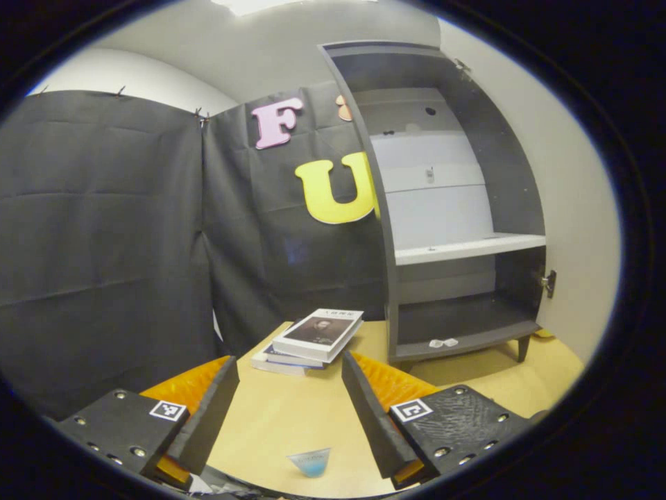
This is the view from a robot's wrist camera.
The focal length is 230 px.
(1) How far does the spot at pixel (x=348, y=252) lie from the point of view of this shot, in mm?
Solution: 854 millimetres
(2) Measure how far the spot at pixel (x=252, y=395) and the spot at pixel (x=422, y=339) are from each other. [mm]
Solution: 427 millimetres
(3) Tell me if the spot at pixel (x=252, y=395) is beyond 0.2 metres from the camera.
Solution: Yep
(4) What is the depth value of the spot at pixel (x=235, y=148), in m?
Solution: 0.938 metres
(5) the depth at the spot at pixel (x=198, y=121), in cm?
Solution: 94.0 centimetres
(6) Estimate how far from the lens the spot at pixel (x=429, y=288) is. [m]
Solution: 0.619 metres
